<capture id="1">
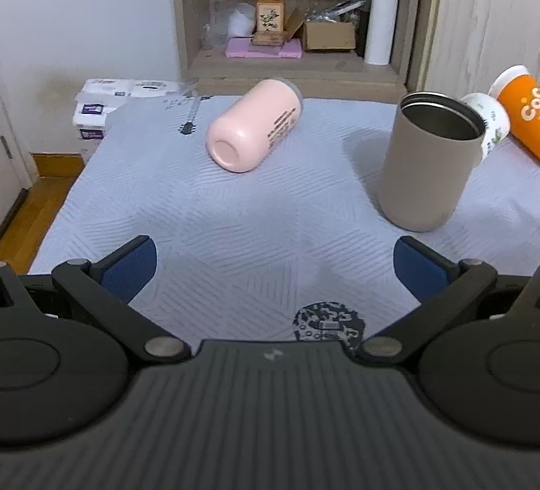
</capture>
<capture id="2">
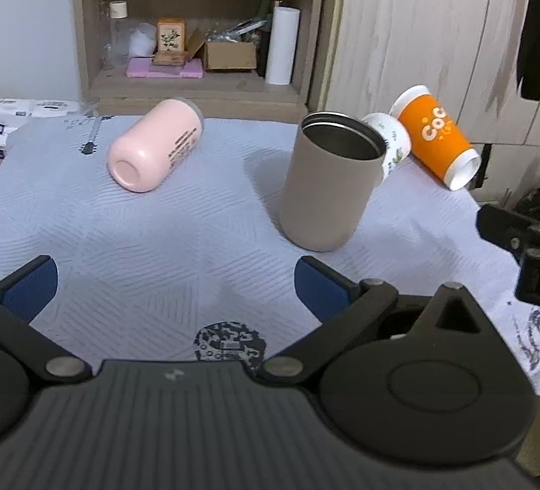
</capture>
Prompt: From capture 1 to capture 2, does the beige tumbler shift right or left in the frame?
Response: left

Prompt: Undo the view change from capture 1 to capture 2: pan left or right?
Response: left

